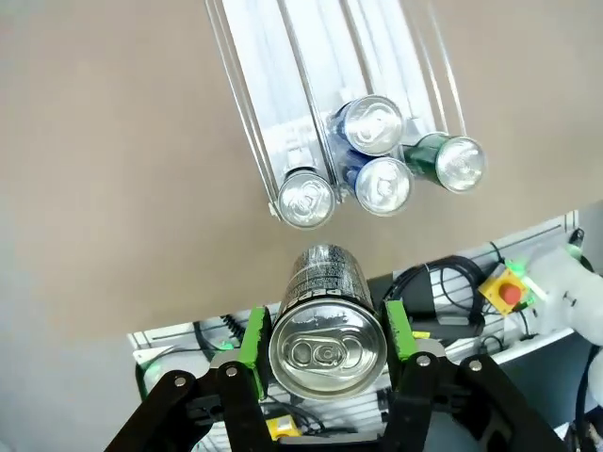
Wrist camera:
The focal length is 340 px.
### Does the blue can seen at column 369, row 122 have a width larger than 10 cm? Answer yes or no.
no

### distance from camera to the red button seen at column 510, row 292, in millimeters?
Around 530 mm.

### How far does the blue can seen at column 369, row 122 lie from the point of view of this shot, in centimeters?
The camera is 27.3 cm from the blue can seen at column 369, row 122.

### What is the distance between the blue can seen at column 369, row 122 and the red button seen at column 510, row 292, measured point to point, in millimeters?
Around 457 mm, point to point.

